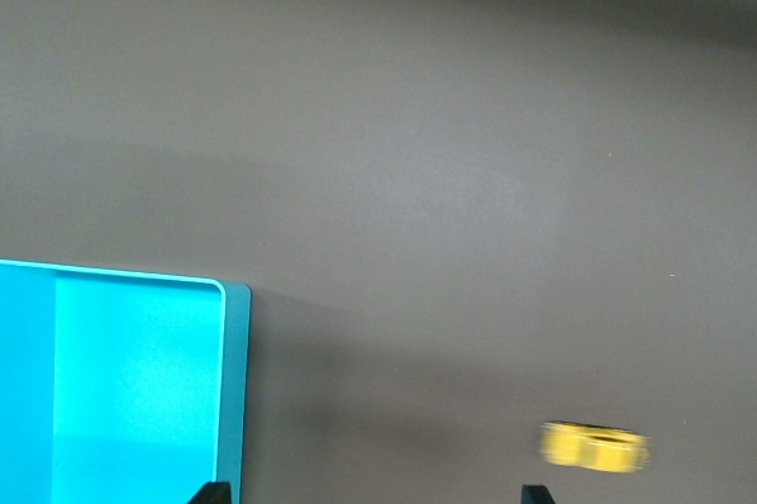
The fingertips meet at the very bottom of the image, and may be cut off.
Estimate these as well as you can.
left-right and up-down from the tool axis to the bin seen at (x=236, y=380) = left by 176 millimetres; down by 46 millimetres
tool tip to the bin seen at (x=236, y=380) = 401 millimetres
